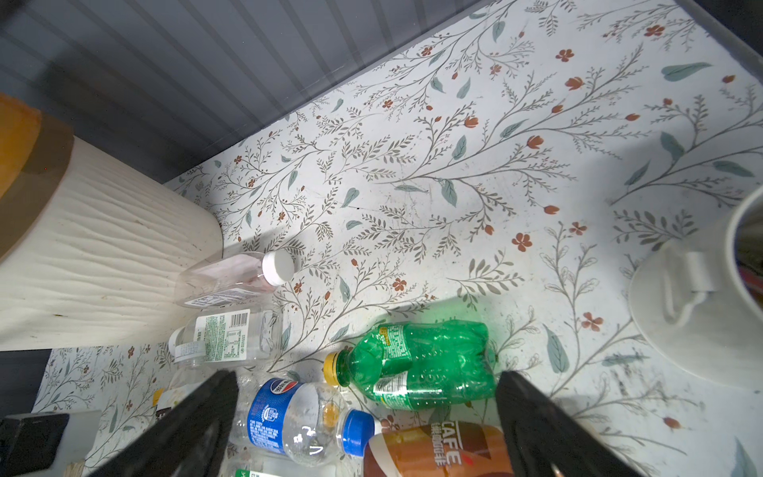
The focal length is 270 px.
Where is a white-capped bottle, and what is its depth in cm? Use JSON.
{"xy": [250, 274], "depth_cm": 32.4}
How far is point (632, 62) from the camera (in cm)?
26.9
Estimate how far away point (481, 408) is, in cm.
22.8
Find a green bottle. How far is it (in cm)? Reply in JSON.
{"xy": [417, 366], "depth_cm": 22.1}
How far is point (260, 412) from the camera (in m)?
0.245
